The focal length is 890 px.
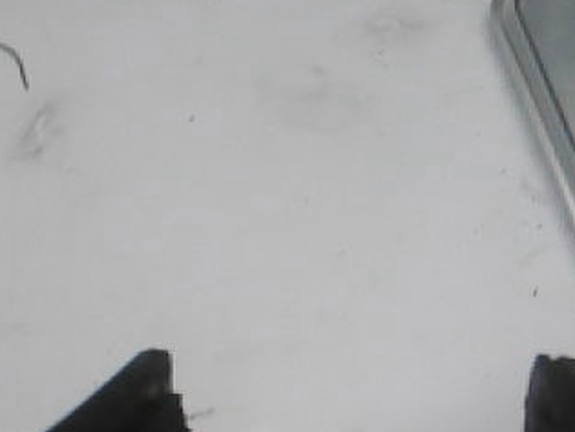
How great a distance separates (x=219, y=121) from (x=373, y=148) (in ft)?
0.238

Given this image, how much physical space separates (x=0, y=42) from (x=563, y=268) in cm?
28.2

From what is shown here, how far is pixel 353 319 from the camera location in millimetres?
388

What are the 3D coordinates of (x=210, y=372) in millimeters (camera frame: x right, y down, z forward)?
(-32, 66, 384)

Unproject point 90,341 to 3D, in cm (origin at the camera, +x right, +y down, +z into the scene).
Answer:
(-8.3, 5.4, 39.1)

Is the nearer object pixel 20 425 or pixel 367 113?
pixel 20 425

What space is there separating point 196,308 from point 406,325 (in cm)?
9.1

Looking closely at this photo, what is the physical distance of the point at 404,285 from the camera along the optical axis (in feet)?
1.282

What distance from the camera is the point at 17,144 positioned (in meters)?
0.422

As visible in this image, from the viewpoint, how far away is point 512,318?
38.4 centimetres

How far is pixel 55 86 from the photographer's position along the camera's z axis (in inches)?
16.95

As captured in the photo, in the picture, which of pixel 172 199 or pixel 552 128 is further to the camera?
pixel 172 199

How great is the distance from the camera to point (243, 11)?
0.438 meters

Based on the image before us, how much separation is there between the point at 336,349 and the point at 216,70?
0.475 ft

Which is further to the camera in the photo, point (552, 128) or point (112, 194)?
point (112, 194)

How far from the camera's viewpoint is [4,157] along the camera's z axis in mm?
420

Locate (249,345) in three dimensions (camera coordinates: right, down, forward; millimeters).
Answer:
(-16, 56, 387)

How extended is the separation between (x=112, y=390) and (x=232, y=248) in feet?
0.960

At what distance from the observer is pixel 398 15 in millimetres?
433

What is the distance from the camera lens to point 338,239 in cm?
39.9

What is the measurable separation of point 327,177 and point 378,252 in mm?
42
